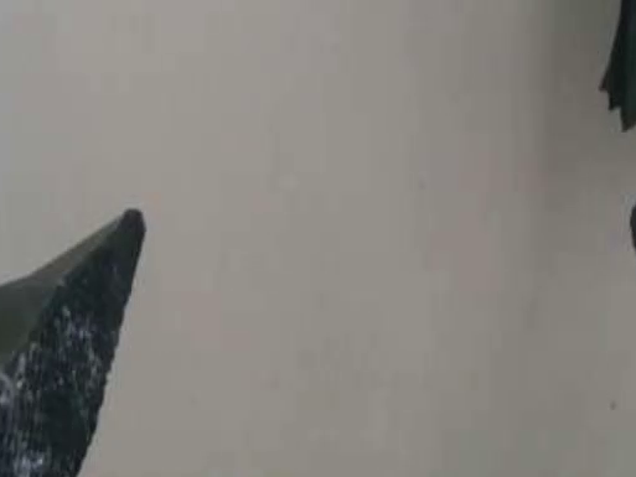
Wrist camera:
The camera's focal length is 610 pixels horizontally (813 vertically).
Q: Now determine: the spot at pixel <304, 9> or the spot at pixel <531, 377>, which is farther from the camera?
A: The spot at pixel <531, 377>.
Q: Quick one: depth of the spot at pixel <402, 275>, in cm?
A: 56 centimetres.
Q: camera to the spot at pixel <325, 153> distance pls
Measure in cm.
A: 52 centimetres.
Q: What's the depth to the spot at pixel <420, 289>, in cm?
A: 56 centimetres.
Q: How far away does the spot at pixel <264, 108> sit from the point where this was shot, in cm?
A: 51 centimetres.
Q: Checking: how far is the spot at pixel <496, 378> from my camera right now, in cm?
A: 58 centimetres.
